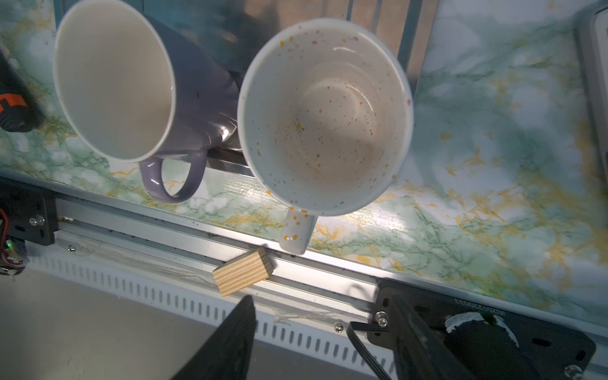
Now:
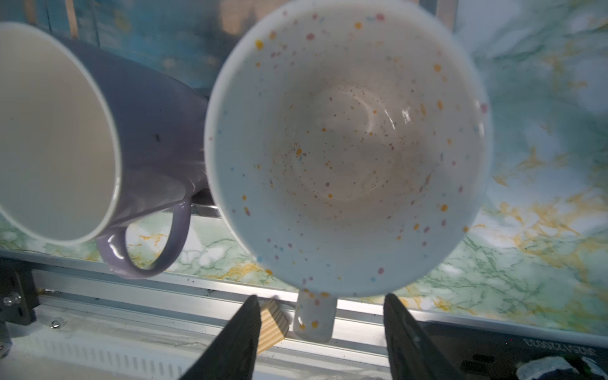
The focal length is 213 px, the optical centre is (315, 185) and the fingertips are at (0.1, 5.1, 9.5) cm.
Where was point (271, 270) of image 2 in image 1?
[268, 192]
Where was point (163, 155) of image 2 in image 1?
[195, 110]
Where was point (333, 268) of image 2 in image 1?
[312, 199]
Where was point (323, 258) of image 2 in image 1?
[304, 195]
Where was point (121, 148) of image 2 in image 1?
[175, 97]
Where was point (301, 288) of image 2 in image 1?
[289, 206]
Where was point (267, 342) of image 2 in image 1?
[254, 278]
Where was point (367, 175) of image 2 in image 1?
[349, 152]
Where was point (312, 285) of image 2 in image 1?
[296, 205]
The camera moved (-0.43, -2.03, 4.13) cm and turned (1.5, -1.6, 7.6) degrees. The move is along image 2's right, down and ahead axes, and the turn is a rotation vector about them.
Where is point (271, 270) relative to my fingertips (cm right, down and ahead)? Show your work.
In image 1: (268, 192)
Lens distortion: small
Corrected for the turn = (268, 192) rotated by (-1.5, 1.6, -7.6) degrees = (276, 203)
Shift in y = 203 - 270 = -67 px
Pixels from centre = 203 - 185 = 18 px
Depth = (focal length * move down - pixels from centre * move ahead) / shift = (213 * (-2.03) - 18 * 4.13) / (-67) = (-432.39 - 74.34) / (-67) = -506.73 / (-67) = 7.6 cm
Right of the camera: about -1.6 cm
Down from the camera: about 2.8 cm
From the fingertips = (right, down, depth) - fingertips = (-1.6, 2.8, 7.6) - (0.1, 5.1, 9.5) = (-1.7, -2.3, -1.9) cm
Between the fingers? no
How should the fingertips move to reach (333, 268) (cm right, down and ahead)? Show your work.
In image 1: (312, 199)
Lens distortion: small, but non-square pixels can throw off triangulation
Depth by eye: about 8.5 cm
Right of the camera: about 0.7 cm
Down from the camera: about 3.1 cm
From the fingertips = (right, down, depth) - fingertips = (0.7, 3.1, 8.5) - (0.1, 5.1, 9.5) = (0.6, -2.0, -1.0) cm
Between the fingers? no
